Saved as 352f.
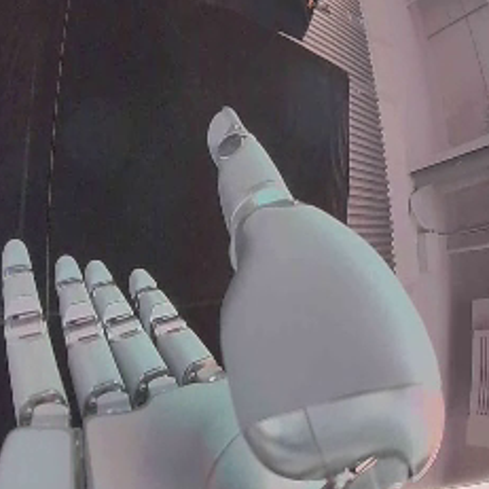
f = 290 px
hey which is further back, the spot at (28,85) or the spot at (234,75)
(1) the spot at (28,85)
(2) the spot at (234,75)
2
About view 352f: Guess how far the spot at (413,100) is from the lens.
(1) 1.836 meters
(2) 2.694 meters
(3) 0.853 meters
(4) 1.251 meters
1
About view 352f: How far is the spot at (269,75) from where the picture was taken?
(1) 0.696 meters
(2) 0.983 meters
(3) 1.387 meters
2
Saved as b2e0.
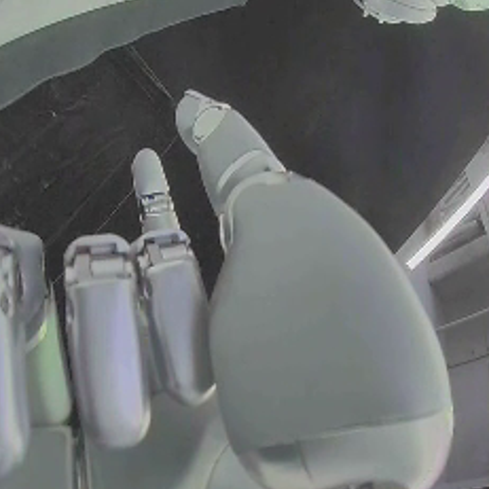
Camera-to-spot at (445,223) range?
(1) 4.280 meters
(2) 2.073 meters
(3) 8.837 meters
2
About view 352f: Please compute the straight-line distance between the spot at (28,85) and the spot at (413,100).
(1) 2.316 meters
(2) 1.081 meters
1
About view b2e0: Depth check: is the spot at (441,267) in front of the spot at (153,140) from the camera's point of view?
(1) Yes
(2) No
2
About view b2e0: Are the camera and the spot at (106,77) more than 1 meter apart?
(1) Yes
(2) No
2
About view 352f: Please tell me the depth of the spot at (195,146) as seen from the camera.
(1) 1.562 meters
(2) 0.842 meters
2
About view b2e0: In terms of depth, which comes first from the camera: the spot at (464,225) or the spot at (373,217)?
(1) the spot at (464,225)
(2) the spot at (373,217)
2
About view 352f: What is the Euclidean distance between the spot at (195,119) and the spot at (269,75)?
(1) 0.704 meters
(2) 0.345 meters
2
